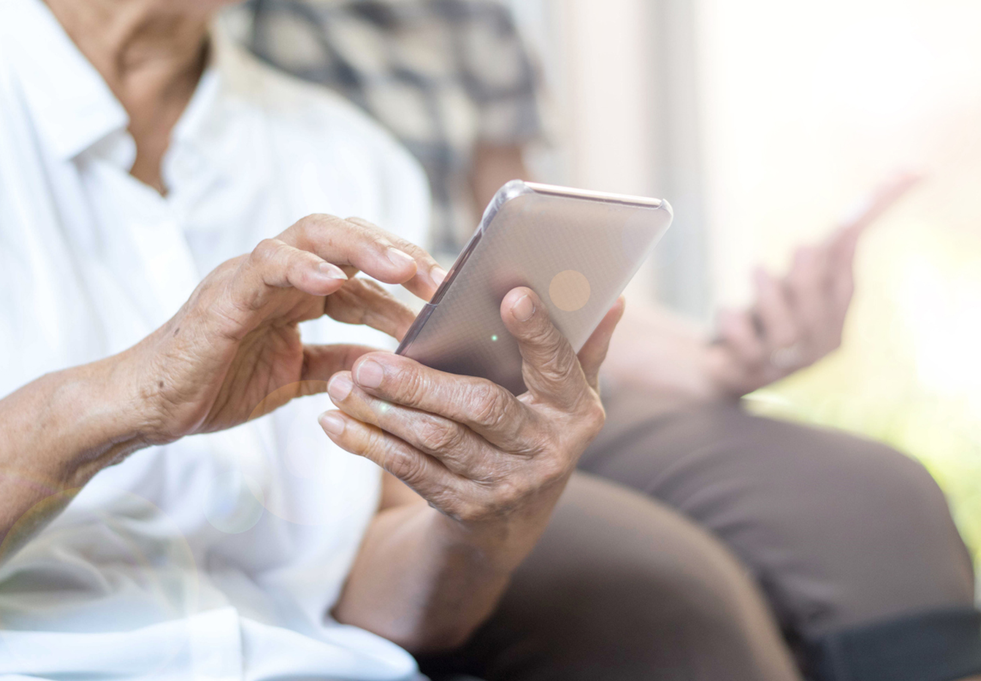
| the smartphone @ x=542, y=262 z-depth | 41 centimetres |
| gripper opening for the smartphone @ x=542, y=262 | 7 centimetres |
